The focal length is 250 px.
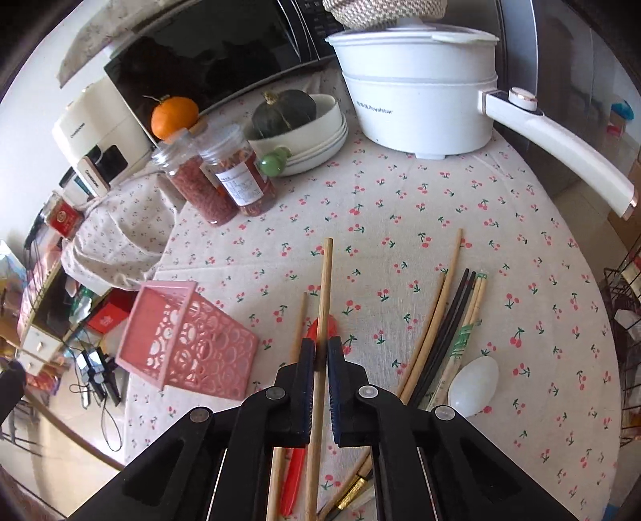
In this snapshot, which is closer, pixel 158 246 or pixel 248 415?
pixel 248 415

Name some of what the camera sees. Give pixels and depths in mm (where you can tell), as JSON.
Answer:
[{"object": "red spoon", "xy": [295, 477], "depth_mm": 153}, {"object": "loose wooden chopstick", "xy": [299, 321], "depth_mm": 223}, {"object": "basket", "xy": [188, 341], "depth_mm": 147}, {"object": "white spoon", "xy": [475, 381], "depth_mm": 145}, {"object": "cherry-print tablecloth", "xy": [401, 217], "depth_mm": 250}, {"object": "long handle", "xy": [561, 148]}]

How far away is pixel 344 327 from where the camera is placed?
0.691 feet

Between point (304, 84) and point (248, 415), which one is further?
point (304, 84)

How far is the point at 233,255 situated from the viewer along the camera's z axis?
294mm

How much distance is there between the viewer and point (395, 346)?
0.190 m

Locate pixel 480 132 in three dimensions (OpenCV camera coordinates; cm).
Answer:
(20.4, -19.3, 22.7)

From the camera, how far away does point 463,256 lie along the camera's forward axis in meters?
0.208

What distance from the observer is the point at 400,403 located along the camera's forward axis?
72mm

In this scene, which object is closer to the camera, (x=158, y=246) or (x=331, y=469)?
(x=331, y=469)

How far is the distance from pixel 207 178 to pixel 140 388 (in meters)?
0.291

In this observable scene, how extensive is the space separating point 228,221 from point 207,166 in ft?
0.308

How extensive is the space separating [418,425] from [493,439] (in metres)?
0.137

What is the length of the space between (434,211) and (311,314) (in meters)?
0.170

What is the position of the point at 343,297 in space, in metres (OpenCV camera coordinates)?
(0.019, 0.015, 0.225)

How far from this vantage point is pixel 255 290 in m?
0.258

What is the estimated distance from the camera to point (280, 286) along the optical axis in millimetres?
251

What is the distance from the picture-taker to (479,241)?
0.684 ft
